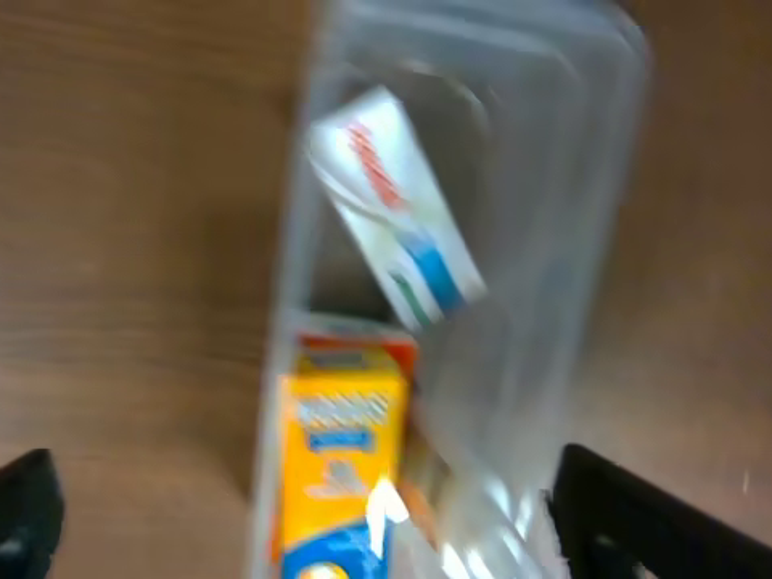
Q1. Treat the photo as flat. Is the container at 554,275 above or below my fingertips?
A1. Above.

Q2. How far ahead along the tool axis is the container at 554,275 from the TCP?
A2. 23 cm.

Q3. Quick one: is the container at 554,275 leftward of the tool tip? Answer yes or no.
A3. No.

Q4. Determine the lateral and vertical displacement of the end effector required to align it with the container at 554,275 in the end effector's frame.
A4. 16 cm right and 7 cm down.

